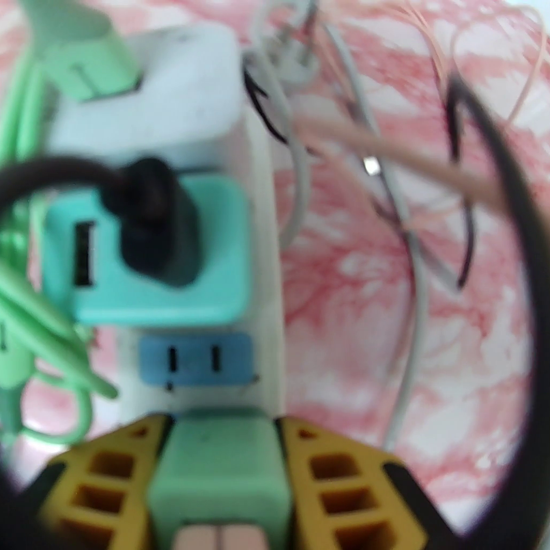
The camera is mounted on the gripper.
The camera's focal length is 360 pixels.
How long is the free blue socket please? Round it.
3 centimetres.

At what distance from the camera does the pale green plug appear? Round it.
5 centimetres.

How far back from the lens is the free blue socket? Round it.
8 centimetres.

